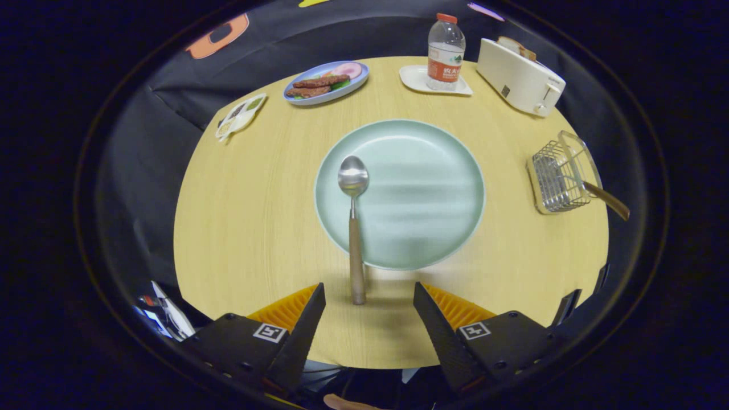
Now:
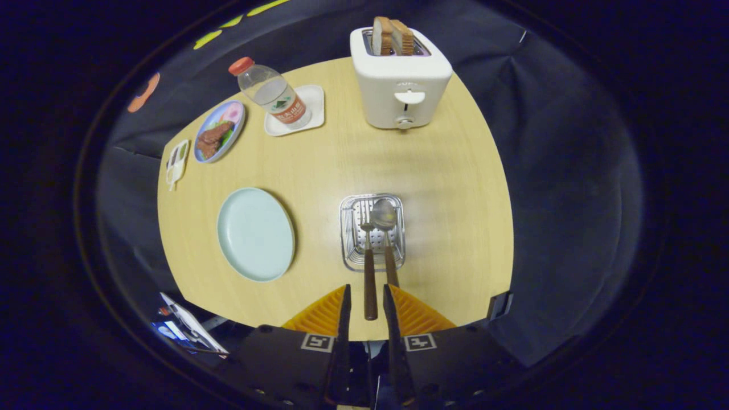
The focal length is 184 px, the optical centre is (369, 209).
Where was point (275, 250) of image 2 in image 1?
[438, 213]
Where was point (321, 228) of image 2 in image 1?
[500, 185]
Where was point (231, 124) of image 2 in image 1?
[346, 76]
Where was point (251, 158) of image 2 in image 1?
[387, 104]
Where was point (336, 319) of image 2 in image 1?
on the gripper
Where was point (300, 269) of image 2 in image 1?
[473, 244]
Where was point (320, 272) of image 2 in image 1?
[500, 246]
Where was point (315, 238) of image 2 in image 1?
[494, 197]
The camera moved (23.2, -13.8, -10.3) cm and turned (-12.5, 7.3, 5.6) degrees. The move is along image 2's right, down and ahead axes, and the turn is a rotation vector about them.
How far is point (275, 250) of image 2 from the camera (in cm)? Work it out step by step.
Match in image 1: (438, 213)
Lens distortion: too large to triangulate
Depth by eye ~ 31.2 cm
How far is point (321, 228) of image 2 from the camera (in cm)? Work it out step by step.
Match in image 1: (500, 185)
Lens distortion: too large to triangulate
Depth by eye ~ 31.4 cm
